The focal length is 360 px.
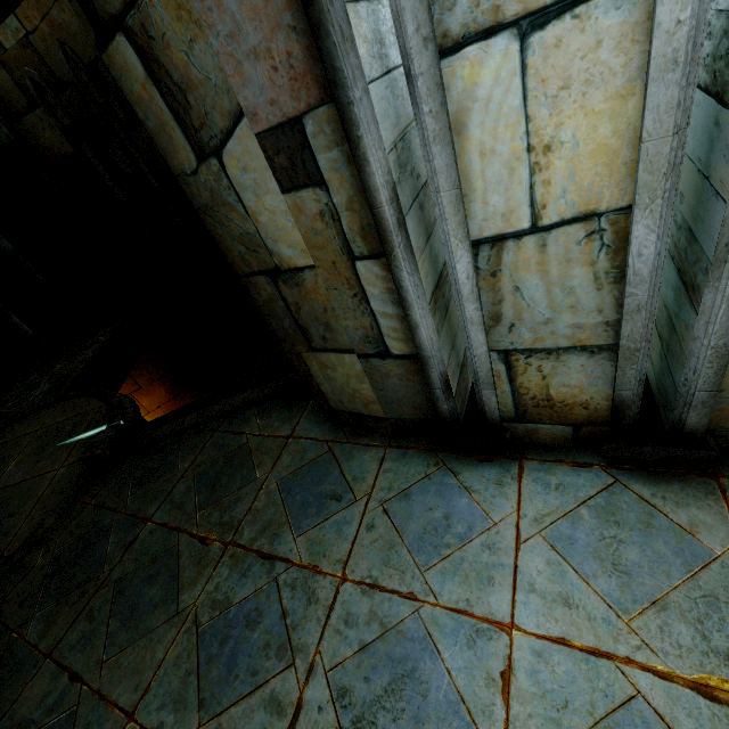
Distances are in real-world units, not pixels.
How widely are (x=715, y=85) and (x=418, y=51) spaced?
41.8 inches

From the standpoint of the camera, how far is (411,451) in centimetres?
266

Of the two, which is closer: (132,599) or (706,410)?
(706,410)

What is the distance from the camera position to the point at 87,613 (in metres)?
2.58

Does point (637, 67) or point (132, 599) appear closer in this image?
point (637, 67)

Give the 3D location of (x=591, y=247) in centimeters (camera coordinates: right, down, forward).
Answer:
(90, -46, 144)

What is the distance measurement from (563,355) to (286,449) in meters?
2.24

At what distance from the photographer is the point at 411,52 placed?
1.18 m

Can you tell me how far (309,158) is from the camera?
61.7 inches

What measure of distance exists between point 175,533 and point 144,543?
0.29 metres

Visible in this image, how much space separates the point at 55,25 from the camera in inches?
178

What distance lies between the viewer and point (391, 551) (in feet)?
7.14

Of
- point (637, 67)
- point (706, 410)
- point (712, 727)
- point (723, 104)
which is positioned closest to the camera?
point (637, 67)

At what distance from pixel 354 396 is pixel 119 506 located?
247 centimetres

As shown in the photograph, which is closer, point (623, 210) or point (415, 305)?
point (623, 210)

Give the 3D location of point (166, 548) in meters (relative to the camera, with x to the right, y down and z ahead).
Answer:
(-1.50, 1.39, 2.76)

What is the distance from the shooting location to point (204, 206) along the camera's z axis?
2.03 m

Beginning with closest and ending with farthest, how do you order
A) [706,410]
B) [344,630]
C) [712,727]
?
[712,727] → [706,410] → [344,630]

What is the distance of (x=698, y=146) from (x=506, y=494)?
1.87m

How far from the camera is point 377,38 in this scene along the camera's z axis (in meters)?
1.40

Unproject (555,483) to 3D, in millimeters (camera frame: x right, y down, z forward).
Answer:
(1125, 702, 2148)

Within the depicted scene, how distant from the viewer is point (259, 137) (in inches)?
61.9

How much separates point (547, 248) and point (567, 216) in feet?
0.46
